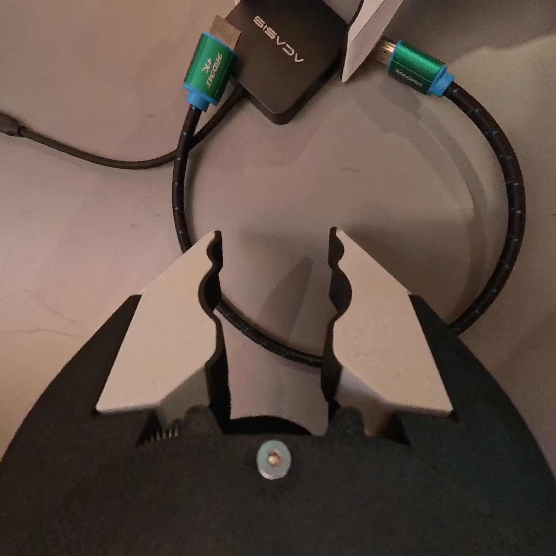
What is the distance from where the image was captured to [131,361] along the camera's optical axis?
71 millimetres

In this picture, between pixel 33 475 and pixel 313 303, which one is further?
pixel 313 303

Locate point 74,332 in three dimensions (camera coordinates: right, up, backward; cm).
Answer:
(-12.9, -3.4, -18.2)

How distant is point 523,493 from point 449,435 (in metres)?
0.01

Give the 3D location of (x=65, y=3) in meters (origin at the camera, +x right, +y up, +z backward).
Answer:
(-0.130, 0.168, -0.163)

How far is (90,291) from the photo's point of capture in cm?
17.9

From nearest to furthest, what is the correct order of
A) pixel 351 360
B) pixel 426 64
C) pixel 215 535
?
pixel 215 535 → pixel 351 360 → pixel 426 64

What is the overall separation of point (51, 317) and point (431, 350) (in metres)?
0.21

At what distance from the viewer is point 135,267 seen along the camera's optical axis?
176 millimetres

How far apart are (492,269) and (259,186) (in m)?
0.14

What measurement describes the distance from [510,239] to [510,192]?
0.96 inches

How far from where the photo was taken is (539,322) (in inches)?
6.34

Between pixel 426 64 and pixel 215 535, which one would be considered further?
pixel 426 64

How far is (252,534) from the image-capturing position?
4.3 cm

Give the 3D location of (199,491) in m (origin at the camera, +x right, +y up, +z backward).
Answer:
(-0.013, -0.034, -0.047)

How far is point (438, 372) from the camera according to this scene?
69 millimetres

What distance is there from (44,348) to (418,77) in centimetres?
26.9

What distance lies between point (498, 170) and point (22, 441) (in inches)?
8.57

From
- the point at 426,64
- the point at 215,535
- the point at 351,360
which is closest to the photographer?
the point at 215,535

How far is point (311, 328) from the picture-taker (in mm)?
171

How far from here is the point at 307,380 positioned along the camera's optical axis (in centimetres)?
17.4

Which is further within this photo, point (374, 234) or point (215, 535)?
point (374, 234)

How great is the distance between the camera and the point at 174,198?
16.1 centimetres
